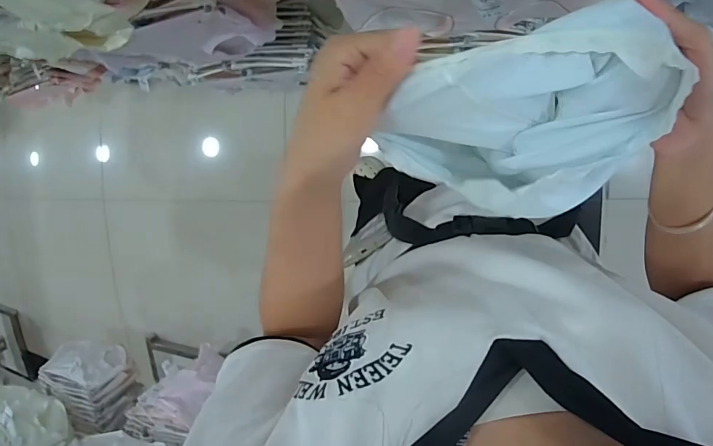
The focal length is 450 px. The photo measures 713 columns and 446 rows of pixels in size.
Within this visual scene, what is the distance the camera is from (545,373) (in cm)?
18.9

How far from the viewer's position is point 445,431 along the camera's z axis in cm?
18.2

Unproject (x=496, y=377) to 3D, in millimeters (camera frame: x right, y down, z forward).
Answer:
(64, 75, 197)

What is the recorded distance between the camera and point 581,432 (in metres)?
0.174

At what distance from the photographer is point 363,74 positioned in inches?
7.82

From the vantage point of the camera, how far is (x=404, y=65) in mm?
191

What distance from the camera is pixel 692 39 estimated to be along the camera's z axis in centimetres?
15.1

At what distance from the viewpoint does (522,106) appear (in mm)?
216

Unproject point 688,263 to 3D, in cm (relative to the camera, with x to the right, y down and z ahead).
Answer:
(23.6, 3.4, 25.5)

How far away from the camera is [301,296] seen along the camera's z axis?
0.324 meters

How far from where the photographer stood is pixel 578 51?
0.166 metres
